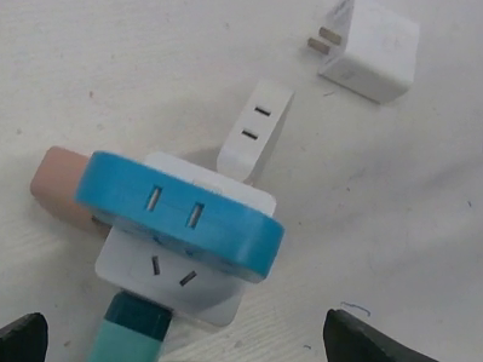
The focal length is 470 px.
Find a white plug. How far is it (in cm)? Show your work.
Position in the image: (369, 44)
Edge pixels: (346, 86), (388, 10)
Size in the image = √((388 − 346)² + (86 − 10)²) = 87 px
Physical size ≈ 5.5 cm
Depth = focal length × physical size ÷ size in the image = 470 × 5.5 ÷ 87 = 29.7 cm
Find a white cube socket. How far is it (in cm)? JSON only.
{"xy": [136, 264], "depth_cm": 18.4}
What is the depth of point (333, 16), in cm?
32.0
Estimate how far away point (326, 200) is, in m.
0.307
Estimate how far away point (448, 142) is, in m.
0.357
